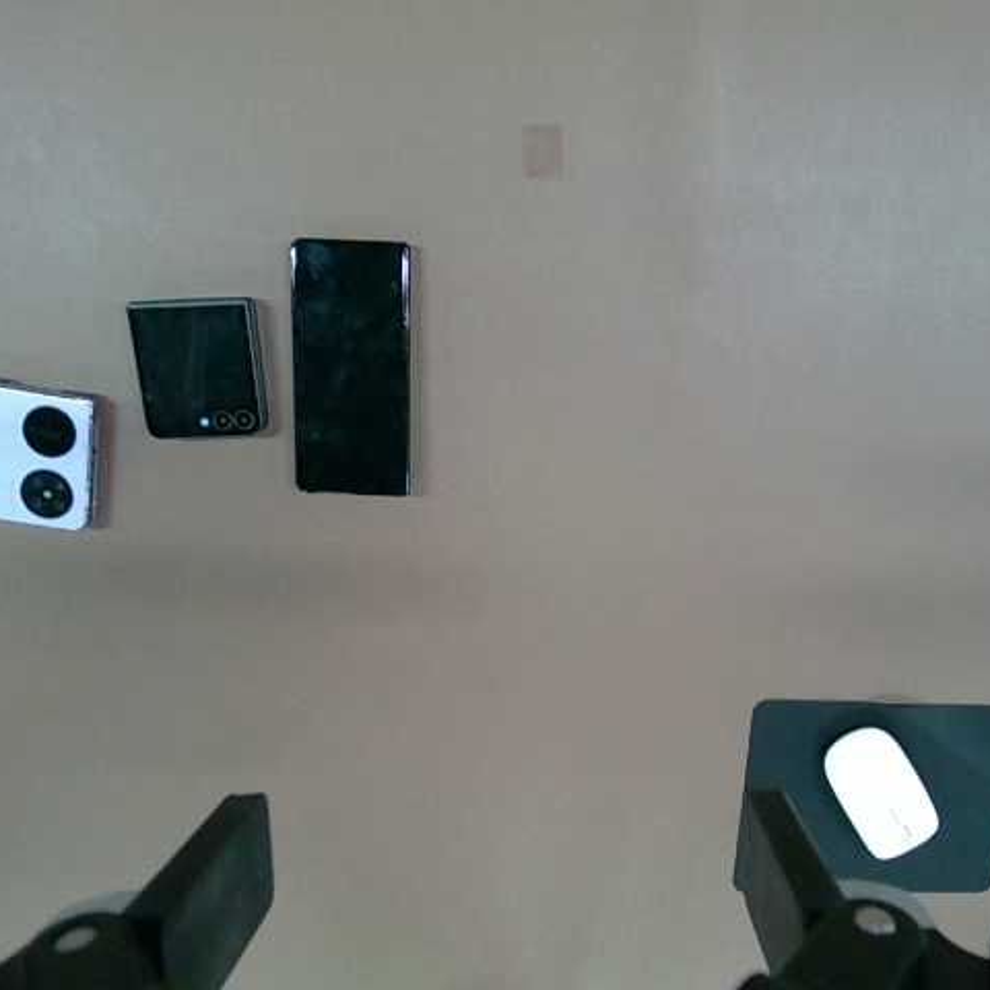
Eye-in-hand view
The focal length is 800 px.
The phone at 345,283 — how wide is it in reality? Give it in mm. approx. 72 millimeters
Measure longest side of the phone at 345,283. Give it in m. approx. 0.154 meters
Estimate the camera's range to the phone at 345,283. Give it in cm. approx. 48.5 centimeters
